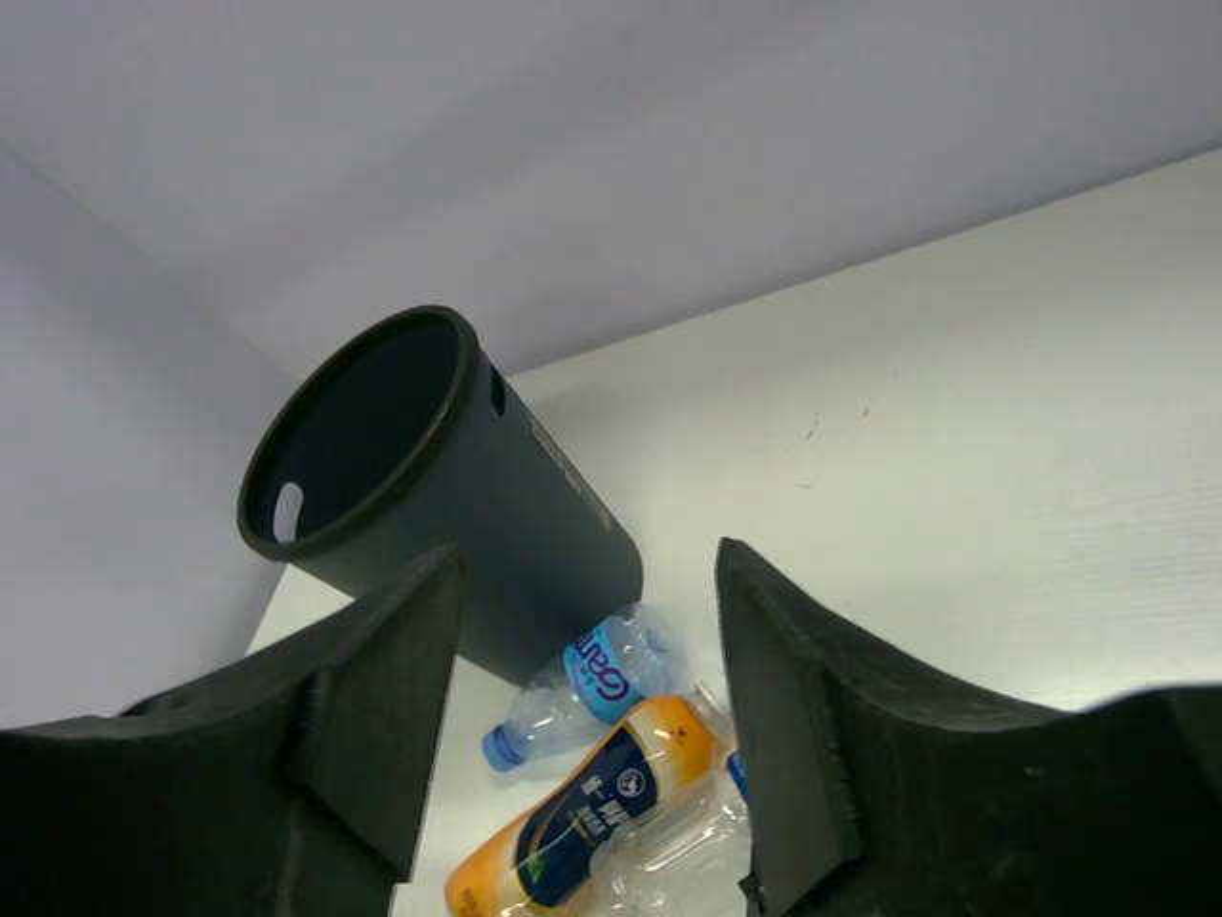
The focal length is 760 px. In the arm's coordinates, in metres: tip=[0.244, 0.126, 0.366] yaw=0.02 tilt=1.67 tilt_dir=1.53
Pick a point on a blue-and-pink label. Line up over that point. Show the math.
Blue-and-pink label: pixel (596, 673)
Spot straight below the gripper: below the picture
Error right in the picture ~ -0.172 m
Error up in the picture ~ 0.166 m
Picture right, in the arm's axes = (cos(yaw), sin(yaw)) = (cos(0.02), sin(0.02)) = (1.000, 0.020)
Picture up, in the arm's axes = (-sin(yaw), cos(yaw)) = (-0.020, 1.000)
Move = error right * picture right + error up * picture up = -0.172 * (1.000, 0.020) + 0.166 * (-0.020, 1.000) = (-0.175, 0.163) m
Goal = tip + move = (0.244, 0.126) + (-0.175, 0.163) = (0.069, 0.289) m
Distance to move = sqrt((-0.175)**2 + 0.163**2) = 0.239 m
Lined up before the move (within 0.02 m)? 0.239 >= 0.02, so no
